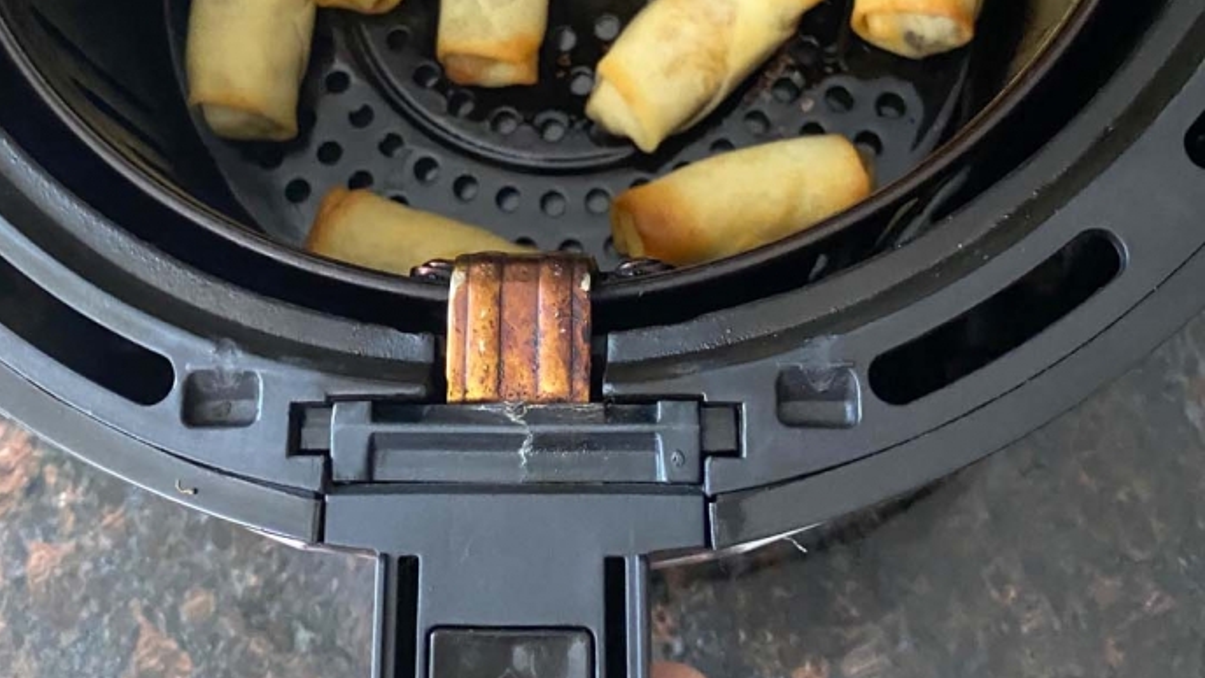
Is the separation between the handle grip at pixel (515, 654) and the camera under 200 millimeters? No
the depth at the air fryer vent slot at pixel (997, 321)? 336 millimeters
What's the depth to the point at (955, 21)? 428 millimeters
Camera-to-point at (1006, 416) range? 310 millimeters
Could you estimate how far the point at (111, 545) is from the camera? 420 millimeters
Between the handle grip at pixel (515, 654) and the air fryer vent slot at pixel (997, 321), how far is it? 98 millimeters
